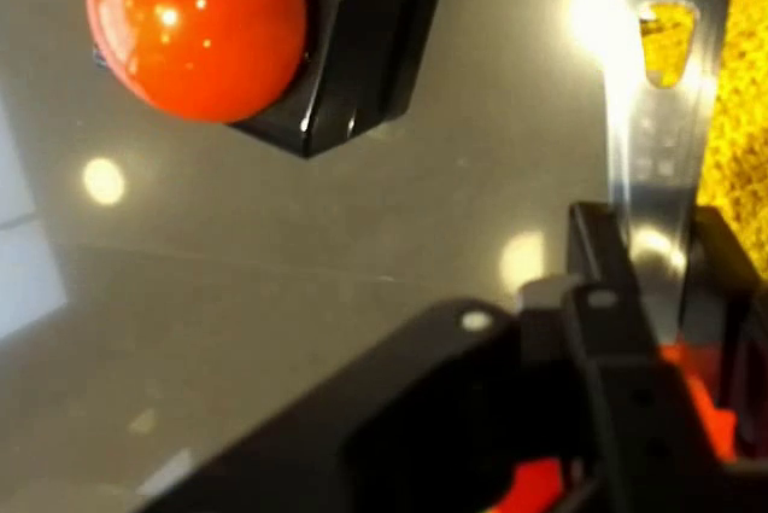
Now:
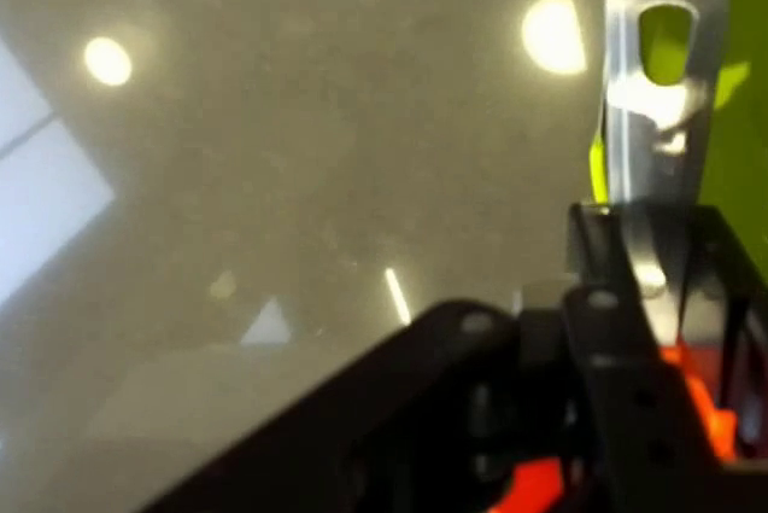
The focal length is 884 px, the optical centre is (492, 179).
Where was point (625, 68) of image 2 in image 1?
moved
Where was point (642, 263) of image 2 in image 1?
moved
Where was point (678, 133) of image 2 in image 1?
moved
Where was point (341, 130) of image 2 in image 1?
hidden
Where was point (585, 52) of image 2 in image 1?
out of view
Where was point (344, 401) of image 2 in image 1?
on the gripper
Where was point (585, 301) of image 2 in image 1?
on the gripper
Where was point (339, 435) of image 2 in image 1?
on the gripper
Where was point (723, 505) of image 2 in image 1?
on the gripper
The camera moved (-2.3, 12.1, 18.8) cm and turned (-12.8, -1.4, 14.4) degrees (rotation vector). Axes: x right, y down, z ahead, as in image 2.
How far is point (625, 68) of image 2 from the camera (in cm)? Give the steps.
Match in image 1: it moved, so can't triangulate
Depth: about 14.7 cm
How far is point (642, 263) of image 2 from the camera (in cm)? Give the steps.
Match in image 1: it moved, so can't triangulate
Depth: about 15.9 cm
